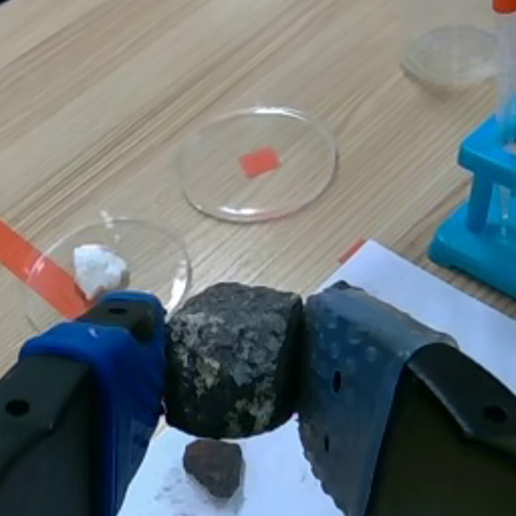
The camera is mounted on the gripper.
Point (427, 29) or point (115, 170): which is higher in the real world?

point (427, 29)

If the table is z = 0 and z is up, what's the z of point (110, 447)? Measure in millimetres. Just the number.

212

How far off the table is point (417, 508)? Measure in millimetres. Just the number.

207

